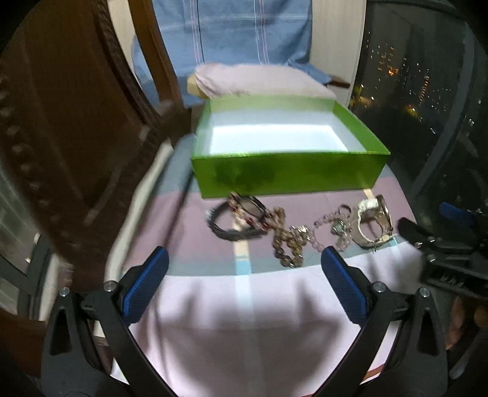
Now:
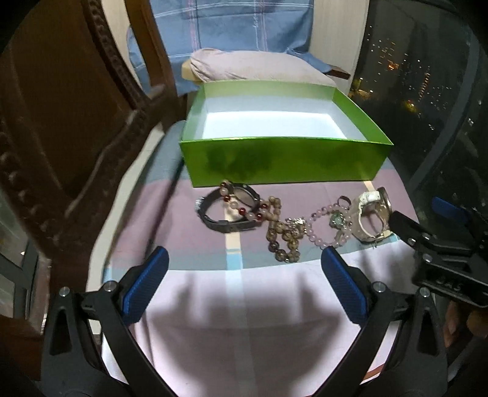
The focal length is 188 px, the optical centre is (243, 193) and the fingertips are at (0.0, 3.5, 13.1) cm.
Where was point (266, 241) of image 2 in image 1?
[272, 247]
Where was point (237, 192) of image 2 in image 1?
[244, 203]
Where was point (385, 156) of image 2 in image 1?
[383, 165]
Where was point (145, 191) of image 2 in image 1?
[158, 203]
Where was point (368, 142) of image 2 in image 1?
[366, 153]
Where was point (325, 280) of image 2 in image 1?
[326, 281]
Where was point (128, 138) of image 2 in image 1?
[142, 154]
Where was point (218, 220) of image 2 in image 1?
[227, 229]
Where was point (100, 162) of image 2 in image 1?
[117, 176]
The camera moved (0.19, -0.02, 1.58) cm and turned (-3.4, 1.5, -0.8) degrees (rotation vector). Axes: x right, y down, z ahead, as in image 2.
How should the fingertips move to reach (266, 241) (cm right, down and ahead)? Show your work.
Match in image 1: (272, 247)
Lens distortion: small
Without the rotation = (272, 247) rotated by (3.4, -1.5, 0.8) degrees = (266, 235)
Parallax in y = 235 - 241 = -6 px, too small to triangulate
Estimated depth ~ 19.2 cm
Right of the camera = (x - centre x) * depth / focal length = (266 - 243) * 19.2 / 188 = 2.3 cm
Down from the camera = (y - centre y) * depth / focal length = (241 - 193) * 19.2 / 188 = 4.9 cm
From the fingertips = (right, down, depth) - fingertips = (2.3, 4.9, 19.2) - (0.0, 3.5, 13.1) = (2.3, 1.4, 6.1) cm
Would the fingertips close on that exact spot? no
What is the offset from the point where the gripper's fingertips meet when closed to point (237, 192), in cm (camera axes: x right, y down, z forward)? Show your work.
Match in image 1: (244, 203)
Lens distortion: small
Without the rotation = (244, 203) rotated by (3.4, -1.5, 0.8) degrees = (239, 192)
Parallax in x = 239 - 237 = 2 px, too small to triangulate
Estimated depth ~ 20.8 cm
Right of the camera = (x - centre x) * depth / focal length = (237 - 243) * 20.8 / 188 = -0.7 cm
Down from the camera = (y - centre y) * depth / focal length = (192 - 193) * 20.8 / 188 = -0.1 cm
From the fingertips = (right, down, depth) - fingertips = (-0.7, -0.1, 20.8) - (0.0, 3.5, 13.1) = (-0.7, -3.6, 7.7) cm
Would the fingertips close on that exact spot? no
